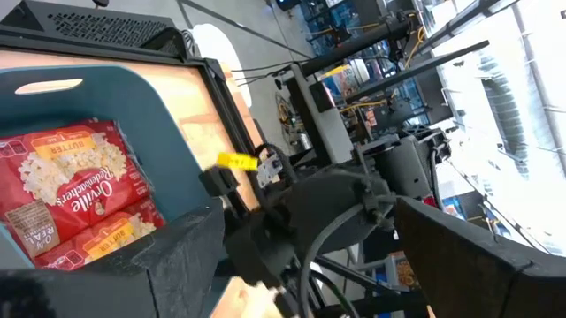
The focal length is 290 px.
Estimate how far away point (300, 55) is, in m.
5.42
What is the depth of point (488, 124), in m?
4.51
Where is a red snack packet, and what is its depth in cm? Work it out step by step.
Position in the image: (72, 179)
Edge pixels: (35, 132), (87, 226)
Span in pixels = sqrt((87 - 35)^2 + (226 - 132)^2) = 107 px
True span ≈ 9.9 cm
Depth = focal length * true span / span in pixels = 290 * 9.9 / 107 = 26.8 cm
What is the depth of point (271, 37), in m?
4.60
